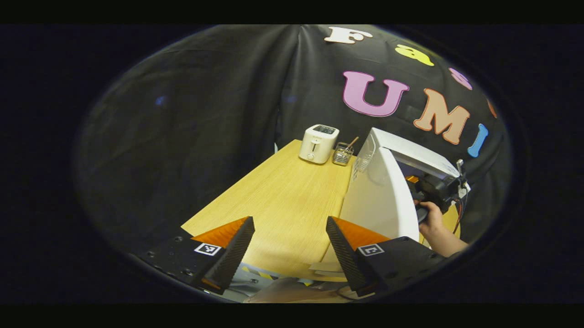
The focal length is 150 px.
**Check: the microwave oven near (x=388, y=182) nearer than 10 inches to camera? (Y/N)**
Y

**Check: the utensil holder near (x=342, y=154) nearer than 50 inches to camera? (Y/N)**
Y

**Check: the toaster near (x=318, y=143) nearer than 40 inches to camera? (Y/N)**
Y

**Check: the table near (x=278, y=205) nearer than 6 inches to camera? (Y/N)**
N

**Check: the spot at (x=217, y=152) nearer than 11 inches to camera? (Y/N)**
N

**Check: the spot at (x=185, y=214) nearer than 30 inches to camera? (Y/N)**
Y

